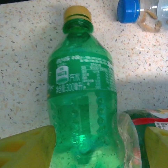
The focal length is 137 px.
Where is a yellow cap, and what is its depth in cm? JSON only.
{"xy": [77, 13], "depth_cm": 13.9}
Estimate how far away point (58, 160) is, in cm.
9.6
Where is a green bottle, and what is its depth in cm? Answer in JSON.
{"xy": [82, 105], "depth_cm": 9.9}
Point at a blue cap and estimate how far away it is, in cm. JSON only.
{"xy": [128, 10], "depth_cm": 16.0}
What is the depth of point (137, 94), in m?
0.168
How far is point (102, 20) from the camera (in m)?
0.190
